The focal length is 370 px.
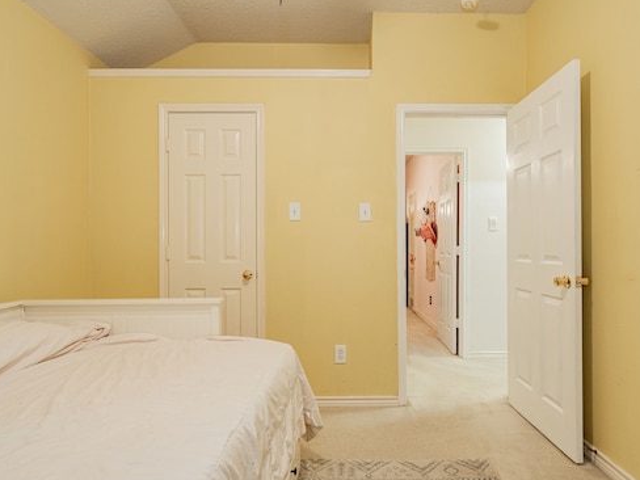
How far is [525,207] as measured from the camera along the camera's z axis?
2.19 metres

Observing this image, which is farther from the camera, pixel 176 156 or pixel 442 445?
pixel 176 156

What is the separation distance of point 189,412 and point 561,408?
1.85 m

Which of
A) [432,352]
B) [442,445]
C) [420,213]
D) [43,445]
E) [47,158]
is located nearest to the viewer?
[43,445]

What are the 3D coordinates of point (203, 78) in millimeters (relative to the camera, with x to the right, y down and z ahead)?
(-801, -1139, 2727)

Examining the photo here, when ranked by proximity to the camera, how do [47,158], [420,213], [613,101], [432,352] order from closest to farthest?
[613,101] < [47,158] < [432,352] < [420,213]

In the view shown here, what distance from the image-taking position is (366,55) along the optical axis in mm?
3052

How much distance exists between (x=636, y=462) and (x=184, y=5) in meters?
3.60

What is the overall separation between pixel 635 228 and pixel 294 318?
2.01 m

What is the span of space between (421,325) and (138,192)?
399 cm

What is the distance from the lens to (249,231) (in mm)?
2690

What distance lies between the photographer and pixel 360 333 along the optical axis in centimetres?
259

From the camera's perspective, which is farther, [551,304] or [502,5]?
[502,5]

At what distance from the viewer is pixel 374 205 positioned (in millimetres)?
2604

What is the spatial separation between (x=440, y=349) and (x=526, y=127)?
8.45ft

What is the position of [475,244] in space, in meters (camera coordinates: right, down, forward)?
(1.57, 0.05, 3.60)

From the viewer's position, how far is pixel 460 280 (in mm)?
3629

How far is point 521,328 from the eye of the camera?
2.25m

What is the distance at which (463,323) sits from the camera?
3.59 m

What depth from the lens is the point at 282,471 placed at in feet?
3.84

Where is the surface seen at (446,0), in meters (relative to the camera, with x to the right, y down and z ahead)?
(0.85, -1.59, 2.43)

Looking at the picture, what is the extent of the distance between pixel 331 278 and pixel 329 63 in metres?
1.76
